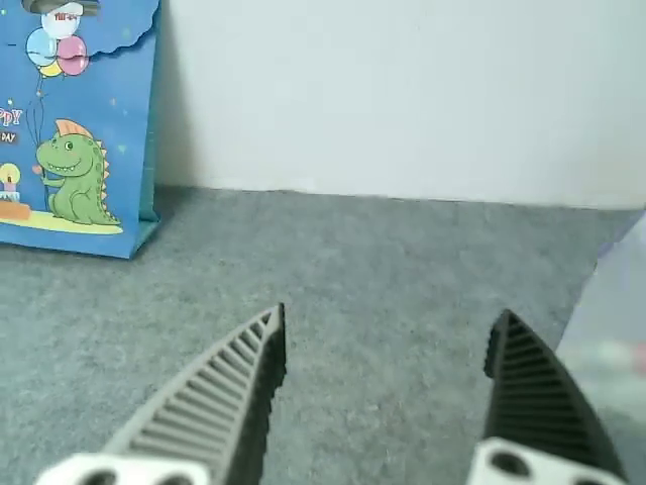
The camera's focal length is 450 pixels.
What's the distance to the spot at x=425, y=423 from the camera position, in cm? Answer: 31.9 cm
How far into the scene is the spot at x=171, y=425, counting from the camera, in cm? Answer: 8.4 cm
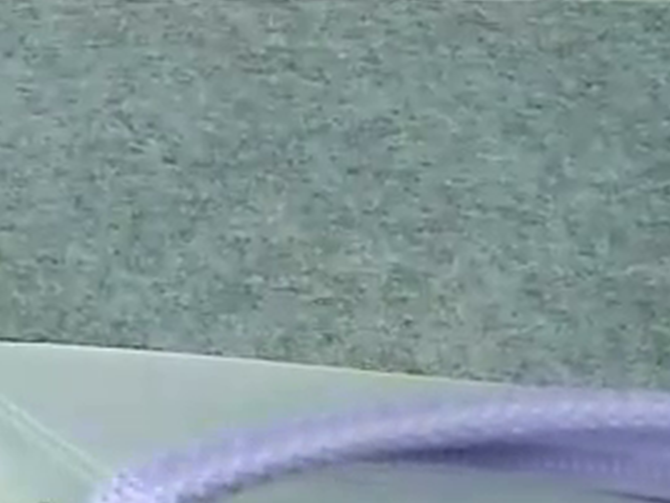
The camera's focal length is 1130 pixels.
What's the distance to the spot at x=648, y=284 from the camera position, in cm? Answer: 42.4 cm
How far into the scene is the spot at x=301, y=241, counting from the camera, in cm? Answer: 41.3 cm
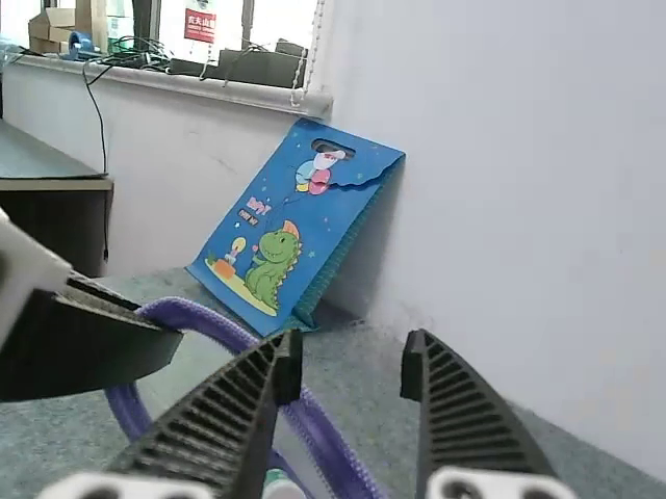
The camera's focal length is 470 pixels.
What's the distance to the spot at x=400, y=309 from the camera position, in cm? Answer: 57.8 cm
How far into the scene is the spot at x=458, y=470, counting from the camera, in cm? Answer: 7.7 cm
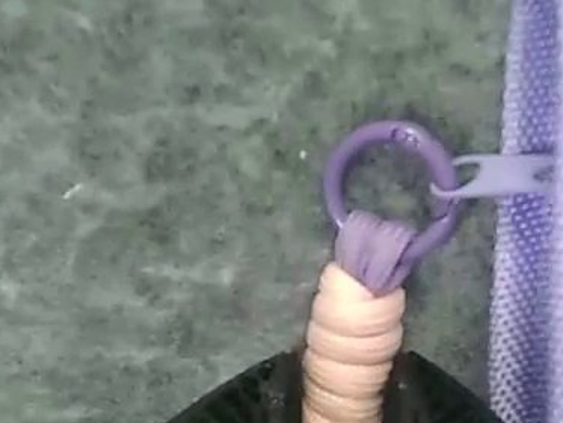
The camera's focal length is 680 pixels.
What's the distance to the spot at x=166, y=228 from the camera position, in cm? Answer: 12.2 cm
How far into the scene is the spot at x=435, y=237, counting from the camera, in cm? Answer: 11.6 cm
